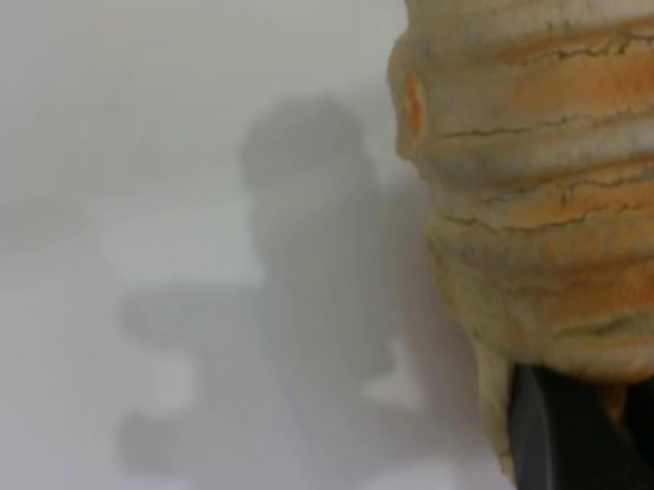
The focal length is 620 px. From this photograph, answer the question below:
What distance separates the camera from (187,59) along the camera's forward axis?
330mm

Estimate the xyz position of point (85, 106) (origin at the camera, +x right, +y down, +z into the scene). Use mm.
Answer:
(-125, -74, 318)

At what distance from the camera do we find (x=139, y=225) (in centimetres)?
31.3

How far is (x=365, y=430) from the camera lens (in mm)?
316

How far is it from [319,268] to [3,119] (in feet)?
0.564

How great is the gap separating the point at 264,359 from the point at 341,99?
0.478 feet

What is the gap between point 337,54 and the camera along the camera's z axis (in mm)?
345

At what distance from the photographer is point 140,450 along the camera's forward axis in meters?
0.297

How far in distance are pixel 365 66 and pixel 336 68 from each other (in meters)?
0.016

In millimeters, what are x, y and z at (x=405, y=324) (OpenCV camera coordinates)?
(37, 38, 328)

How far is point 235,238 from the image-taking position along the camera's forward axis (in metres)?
0.320

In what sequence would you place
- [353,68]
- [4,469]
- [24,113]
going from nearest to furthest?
[4,469], [24,113], [353,68]

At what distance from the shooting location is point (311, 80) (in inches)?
13.38

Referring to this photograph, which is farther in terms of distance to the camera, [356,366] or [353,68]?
[353,68]

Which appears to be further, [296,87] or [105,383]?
[296,87]

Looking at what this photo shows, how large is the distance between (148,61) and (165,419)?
7.15 inches

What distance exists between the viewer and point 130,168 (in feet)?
1.039

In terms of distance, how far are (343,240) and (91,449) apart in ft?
0.517

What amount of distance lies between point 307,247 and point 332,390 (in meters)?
0.074

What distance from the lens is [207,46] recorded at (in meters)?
0.333

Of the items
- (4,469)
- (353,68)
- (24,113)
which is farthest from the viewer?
(353,68)

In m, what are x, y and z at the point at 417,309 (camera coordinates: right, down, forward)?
(0.044, 0.030, 0.330)

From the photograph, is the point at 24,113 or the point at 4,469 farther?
the point at 24,113
